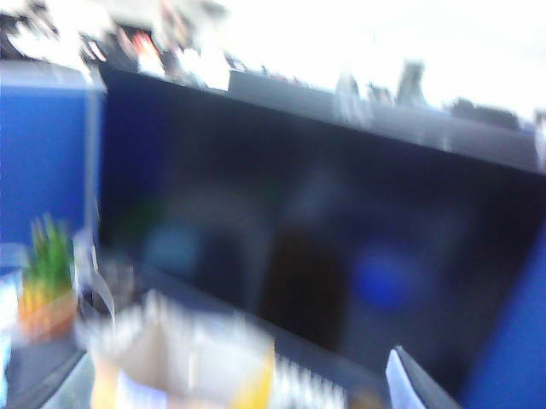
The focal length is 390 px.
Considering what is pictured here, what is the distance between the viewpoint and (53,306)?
689 millimetres

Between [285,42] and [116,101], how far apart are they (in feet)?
5.526

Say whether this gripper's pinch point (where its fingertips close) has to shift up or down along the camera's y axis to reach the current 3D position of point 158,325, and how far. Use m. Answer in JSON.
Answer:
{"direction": "down", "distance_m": 0.115}

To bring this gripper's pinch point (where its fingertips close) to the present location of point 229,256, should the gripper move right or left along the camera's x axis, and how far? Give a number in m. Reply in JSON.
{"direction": "left", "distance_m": 0.064}

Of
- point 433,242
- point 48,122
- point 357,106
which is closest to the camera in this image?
point 433,242

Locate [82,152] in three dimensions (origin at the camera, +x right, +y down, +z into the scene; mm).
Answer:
(-428, -110, 854)

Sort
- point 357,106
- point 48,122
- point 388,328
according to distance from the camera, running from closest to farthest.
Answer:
point 388,328 < point 357,106 < point 48,122

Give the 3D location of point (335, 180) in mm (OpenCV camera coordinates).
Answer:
(76, -30, 507)

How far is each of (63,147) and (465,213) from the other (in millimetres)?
769

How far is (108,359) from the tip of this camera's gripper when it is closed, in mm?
365

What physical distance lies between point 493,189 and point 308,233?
0.230 m

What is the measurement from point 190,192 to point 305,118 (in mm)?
217

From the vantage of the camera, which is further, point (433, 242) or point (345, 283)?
point (345, 283)

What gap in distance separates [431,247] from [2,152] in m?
0.757

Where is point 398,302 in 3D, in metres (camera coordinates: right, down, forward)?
(0.158, 0.129, 0.509)

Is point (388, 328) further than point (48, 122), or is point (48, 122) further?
point (48, 122)

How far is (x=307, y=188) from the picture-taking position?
52.4 cm

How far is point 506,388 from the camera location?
1.742ft

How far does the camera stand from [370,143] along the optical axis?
1.576 feet

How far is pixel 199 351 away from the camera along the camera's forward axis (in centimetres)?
47.6

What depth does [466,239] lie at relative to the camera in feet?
1.510

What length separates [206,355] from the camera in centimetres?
47.1

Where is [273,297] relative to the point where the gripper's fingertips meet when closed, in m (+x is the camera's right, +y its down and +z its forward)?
(0.002, 0.104, 0.484)

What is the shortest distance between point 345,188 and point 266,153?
119mm

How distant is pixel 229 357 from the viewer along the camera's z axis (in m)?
0.450

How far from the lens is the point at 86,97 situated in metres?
0.818

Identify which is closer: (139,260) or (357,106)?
(357,106)
